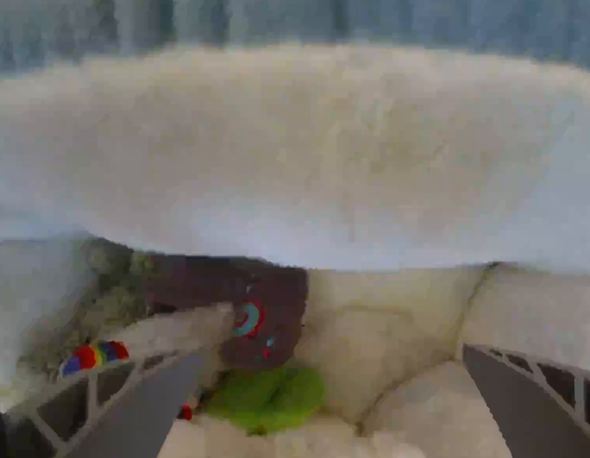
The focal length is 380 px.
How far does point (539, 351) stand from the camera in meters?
0.217

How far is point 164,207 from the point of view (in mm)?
130

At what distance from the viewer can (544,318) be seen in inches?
8.79

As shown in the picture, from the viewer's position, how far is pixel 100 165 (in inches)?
4.55

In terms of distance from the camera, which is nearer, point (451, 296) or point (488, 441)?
point (488, 441)

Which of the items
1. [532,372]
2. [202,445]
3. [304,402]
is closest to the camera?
[532,372]

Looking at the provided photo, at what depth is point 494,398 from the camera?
86 mm

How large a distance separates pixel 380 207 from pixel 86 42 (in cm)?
9.4

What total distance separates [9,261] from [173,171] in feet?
0.626

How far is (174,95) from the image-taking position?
0.095m

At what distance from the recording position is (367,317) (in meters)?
0.299

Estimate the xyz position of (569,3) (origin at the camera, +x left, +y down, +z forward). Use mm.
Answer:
(-67, -57, 80)

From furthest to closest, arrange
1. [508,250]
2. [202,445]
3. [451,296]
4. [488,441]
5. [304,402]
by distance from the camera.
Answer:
[451,296]
[304,402]
[488,441]
[202,445]
[508,250]

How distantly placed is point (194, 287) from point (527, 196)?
208 mm

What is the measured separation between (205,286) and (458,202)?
7.37 inches

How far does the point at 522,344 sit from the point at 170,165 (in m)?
0.243

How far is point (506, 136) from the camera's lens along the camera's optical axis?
0.096m

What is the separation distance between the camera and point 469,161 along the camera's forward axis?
10.3 cm

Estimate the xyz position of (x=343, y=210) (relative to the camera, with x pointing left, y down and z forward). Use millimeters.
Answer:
(-15, -6, 124)

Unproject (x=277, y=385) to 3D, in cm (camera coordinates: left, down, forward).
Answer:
(1.4, 10.9, 26.2)

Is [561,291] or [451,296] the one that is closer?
[561,291]

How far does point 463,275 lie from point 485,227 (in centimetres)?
18.8
